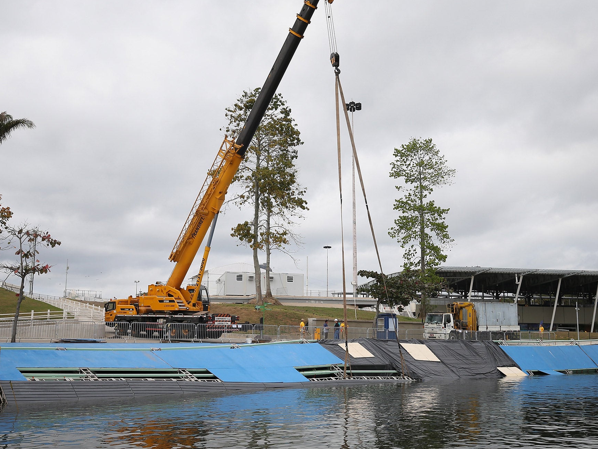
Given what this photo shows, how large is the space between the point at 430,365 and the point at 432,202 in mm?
26940

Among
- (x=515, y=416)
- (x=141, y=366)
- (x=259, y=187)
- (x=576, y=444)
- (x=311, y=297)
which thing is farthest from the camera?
(x=311, y=297)

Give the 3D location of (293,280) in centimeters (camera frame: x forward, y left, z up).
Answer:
(7918, 78, -812)

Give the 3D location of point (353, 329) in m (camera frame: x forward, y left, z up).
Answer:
(39.40, -3.91, -7.59)

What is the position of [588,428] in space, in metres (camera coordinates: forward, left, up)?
(17.86, -9.43, -6.65)

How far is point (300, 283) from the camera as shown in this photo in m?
79.6

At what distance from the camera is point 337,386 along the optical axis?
28.4m

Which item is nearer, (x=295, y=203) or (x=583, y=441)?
(x=583, y=441)

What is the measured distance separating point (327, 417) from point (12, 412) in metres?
11.0

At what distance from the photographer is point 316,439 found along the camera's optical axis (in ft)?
50.1

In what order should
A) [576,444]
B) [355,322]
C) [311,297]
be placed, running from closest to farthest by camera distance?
[576,444] → [355,322] → [311,297]

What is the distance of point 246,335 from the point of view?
1485 inches

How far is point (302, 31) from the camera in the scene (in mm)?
29556

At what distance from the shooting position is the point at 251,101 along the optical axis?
5831cm

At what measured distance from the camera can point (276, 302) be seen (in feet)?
198

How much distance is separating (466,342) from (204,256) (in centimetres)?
1919

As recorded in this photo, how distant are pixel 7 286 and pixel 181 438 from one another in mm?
49283

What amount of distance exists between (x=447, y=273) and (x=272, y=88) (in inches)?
1973

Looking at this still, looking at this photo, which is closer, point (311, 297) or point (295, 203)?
point (295, 203)

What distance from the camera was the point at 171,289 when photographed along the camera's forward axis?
34.3m

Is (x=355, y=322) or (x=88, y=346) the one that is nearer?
(x=88, y=346)

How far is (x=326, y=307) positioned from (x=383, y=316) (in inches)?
1049

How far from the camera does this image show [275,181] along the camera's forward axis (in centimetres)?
5661
